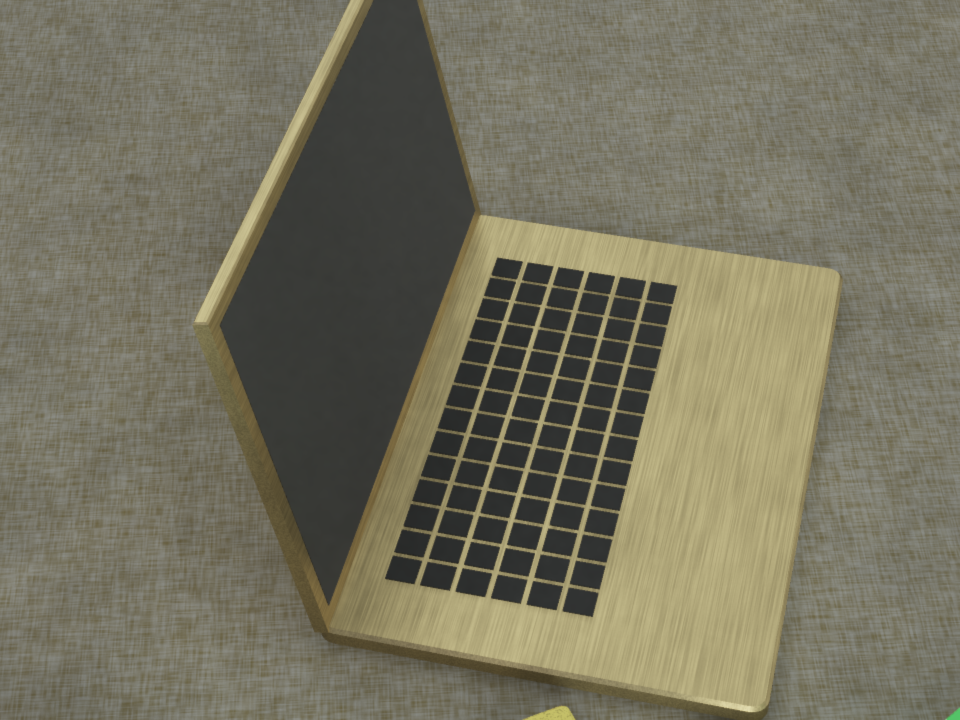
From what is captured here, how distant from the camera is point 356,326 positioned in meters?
1.167

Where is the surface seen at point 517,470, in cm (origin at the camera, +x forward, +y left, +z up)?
(120.9, -2.1, -6.1)

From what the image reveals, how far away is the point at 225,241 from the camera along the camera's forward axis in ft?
4.486

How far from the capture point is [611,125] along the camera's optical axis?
1454mm

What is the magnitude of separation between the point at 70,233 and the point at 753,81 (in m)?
0.469

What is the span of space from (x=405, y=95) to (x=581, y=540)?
0.273 metres

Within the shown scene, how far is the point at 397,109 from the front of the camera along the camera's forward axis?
4.030 ft

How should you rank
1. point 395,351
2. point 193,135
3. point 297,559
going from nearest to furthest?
1. point 297,559
2. point 395,351
3. point 193,135

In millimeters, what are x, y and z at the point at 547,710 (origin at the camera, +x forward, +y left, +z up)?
(1078, -33, -172)

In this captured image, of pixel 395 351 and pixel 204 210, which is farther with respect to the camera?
pixel 204 210

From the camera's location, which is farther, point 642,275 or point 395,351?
point 642,275

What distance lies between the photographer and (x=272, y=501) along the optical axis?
106.9 cm

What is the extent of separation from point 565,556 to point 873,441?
7.98 inches

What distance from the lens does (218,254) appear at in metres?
1.359

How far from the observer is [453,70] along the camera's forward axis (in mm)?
1498

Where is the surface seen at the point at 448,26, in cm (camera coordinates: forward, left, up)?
(153.5, 2.2, 23.3)

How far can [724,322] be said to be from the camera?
129.7 cm

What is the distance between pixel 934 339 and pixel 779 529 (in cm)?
19.6

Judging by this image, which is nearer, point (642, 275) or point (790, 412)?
point (790, 412)

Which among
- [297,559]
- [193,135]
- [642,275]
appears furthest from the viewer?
[193,135]

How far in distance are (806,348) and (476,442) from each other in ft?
0.681

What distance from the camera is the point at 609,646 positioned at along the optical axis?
1.121 m

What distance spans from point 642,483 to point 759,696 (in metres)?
0.154
